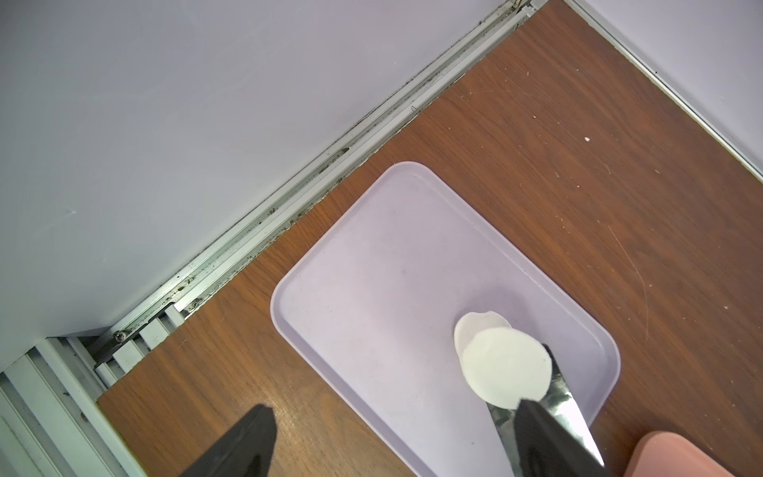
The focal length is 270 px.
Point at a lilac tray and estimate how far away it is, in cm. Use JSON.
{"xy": [372, 268], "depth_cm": 28.9}
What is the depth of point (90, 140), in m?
0.156
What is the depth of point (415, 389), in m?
0.267
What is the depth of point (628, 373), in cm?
29.1
